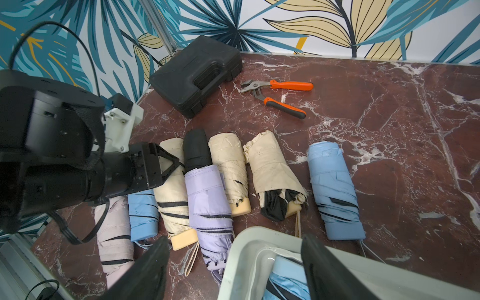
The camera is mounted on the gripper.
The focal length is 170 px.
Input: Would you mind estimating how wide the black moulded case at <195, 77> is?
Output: 23.4 cm
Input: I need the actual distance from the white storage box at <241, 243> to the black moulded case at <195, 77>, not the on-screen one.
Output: 41.5 cm
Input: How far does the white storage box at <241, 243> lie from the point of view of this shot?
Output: 17.9 cm
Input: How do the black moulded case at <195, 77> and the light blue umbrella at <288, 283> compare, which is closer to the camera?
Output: the light blue umbrella
